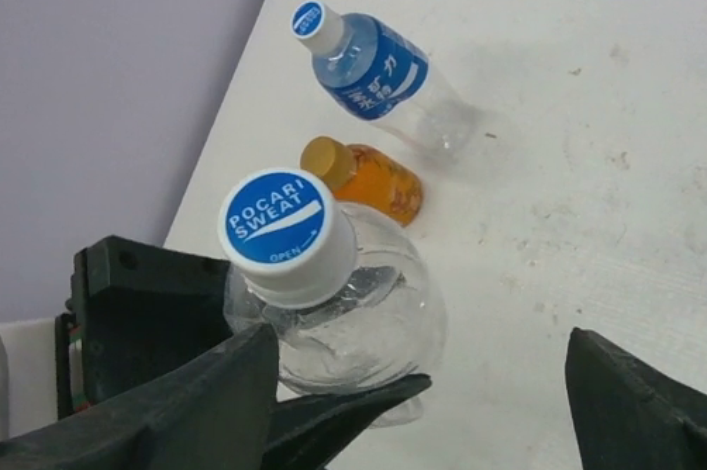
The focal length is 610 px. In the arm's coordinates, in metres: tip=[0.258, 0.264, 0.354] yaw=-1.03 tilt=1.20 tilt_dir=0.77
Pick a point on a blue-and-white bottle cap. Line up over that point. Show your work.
Blue-and-white bottle cap: at (289, 242)
Where the gripper would land: (669, 395)
Offset right in the picture ≈ -0.021 m
Offset up in the picture ≈ 0.020 m
Picture right, in the arm's axes = (cos(yaw), sin(yaw)) = (cos(-1.03), sin(-1.03)) = (0.515, -0.857)
Picture up, in the arm's axes = (-sin(yaw), cos(yaw)) = (0.857, 0.515)
Move = offset right · picture right + offset up · picture up = -0.021 · (0.515, -0.857) + 0.020 · (0.857, 0.515) = (0.006, 0.028) m
New position = tip + move = (0.258, 0.264) + (0.006, 0.028) = (0.264, 0.292) m
Length of the move = √(0.006² + 0.028²) = 0.029 m
Lined up already (within 0.02 m)? 0.029 ≥ 0.02, so no
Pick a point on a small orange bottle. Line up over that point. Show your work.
Small orange bottle: at (368, 179)
Where the gripper would land: (669, 395)
Offset right in the picture ≈ -0.215 m
Offset up in the picture ≈ 0.184 m
Picture right, in the arm's axes = (cos(yaw), sin(yaw)) = (cos(-1.03), sin(-1.03)) = (0.515, -0.857)
Picture up, in the arm's axes = (-sin(yaw), cos(yaw)) = (0.857, 0.515)
Move = offset right · picture right + offset up · picture up = -0.215 · (0.515, -0.857) + 0.184 · (0.857, 0.515) = (0.047, 0.279) m
New position = tip + move = (0.258, 0.264) + (0.047, 0.279) = (0.305, 0.543) m
Length of the move = √(0.047² + 0.279²) = 0.283 m
Lined up already (within 0.02 m)? 0.283 ≥ 0.02, so no
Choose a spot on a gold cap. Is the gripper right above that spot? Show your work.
Gold cap: at (326, 158)
Where the gripper would land: (669, 395)
Offset right in the picture ≈ -0.230 m
Offset up in the picture ≈ 0.192 m
Picture right, in the arm's axes = (cos(yaw), sin(yaw)) = (cos(-1.03), sin(-1.03)) = (0.515, -0.857)
Picture up, in the arm's axes = (-sin(yaw), cos(yaw)) = (0.857, 0.515)
Move = offset right · picture right + offset up · picture up = -0.230 · (0.515, -0.857) + 0.192 · (0.857, 0.515) = (0.046, 0.296) m
New position = tip + move = (0.258, 0.264) + (0.046, 0.296) = (0.304, 0.560) m
Length of the move = √(0.046² + 0.296²) = 0.300 m
Lined up (within 0.02 m)? 0.300 ≥ 0.02, so no
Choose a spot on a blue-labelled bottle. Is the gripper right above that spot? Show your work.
Blue-labelled bottle: at (372, 69)
Where the gripper would land: (669, 395)
Offset right in the picture ≈ -0.156 m
Offset up in the picture ≈ 0.229 m
Picture right, in the arm's axes = (cos(yaw), sin(yaw)) = (cos(-1.03), sin(-1.03)) = (0.515, -0.857)
Picture up, in the arm's axes = (-sin(yaw), cos(yaw)) = (0.857, 0.515)
Move = offset right · picture right + offset up · picture up = -0.156 · (0.515, -0.857) + 0.229 · (0.857, 0.515) = (0.116, 0.252) m
New position = tip + move = (0.258, 0.264) + (0.116, 0.252) = (0.374, 0.516) m
Length of the move = √(0.116² + 0.252²) = 0.277 m
Lined up (within 0.02 m)? 0.277 ≥ 0.02, so no
